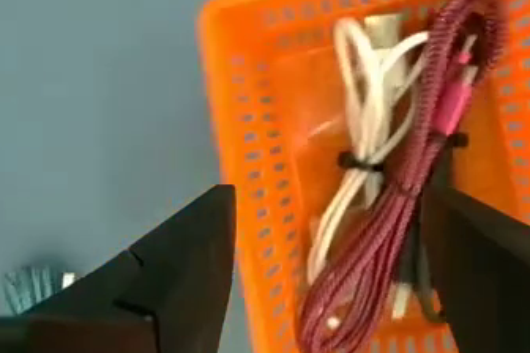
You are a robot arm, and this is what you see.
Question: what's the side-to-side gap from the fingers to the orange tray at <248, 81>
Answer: 27 mm left, roughly.

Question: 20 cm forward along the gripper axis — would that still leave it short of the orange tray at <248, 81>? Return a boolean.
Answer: false

